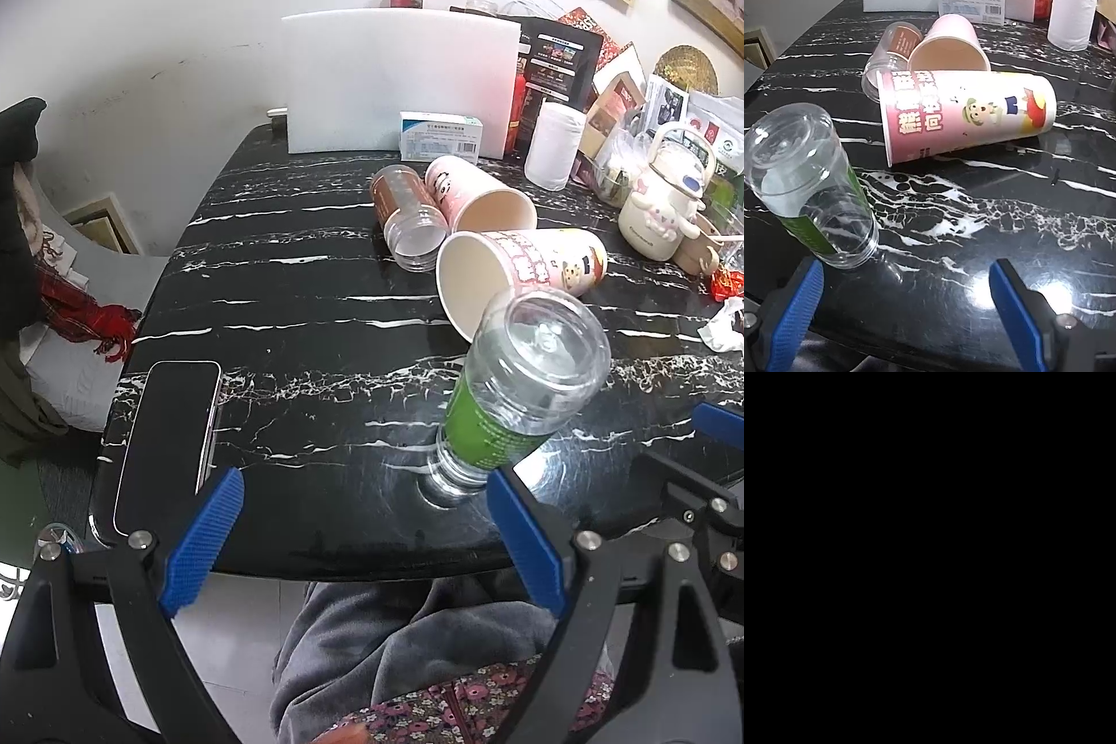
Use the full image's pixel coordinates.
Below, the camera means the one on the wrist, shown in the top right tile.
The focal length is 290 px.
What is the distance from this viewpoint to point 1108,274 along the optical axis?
204mm

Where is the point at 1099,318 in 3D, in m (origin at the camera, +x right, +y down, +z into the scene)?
(0.139, 0.106, 0.185)

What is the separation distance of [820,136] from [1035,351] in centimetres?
12.7

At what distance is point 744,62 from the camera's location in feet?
2.75

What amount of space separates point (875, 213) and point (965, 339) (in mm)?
133

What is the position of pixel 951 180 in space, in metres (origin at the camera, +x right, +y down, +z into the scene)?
(0.020, -0.005, 0.268)

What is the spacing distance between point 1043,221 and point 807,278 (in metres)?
0.20

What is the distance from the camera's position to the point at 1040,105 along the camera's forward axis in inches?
9.64

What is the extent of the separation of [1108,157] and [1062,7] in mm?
256

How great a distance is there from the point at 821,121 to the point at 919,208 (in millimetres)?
136

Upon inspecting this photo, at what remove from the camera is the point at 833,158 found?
0.460 ft

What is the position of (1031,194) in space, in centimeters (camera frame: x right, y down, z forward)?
(9.4, 0.8, 25.4)

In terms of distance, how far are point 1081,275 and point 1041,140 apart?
0.15m

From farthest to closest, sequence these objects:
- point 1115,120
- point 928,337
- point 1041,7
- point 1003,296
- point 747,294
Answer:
point 1041,7, point 1115,120, point 747,294, point 928,337, point 1003,296

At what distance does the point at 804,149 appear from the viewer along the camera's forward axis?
0.13 m

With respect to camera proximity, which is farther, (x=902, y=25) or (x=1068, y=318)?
(x=902, y=25)

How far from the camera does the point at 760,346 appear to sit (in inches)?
2.42

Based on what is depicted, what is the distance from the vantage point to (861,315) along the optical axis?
0.20 meters

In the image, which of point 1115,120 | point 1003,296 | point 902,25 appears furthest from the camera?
point 902,25

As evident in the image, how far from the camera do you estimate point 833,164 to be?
14.0cm

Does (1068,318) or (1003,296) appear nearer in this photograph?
(1068,318)

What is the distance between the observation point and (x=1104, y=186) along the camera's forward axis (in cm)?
25.3

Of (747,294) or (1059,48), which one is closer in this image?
(747,294)
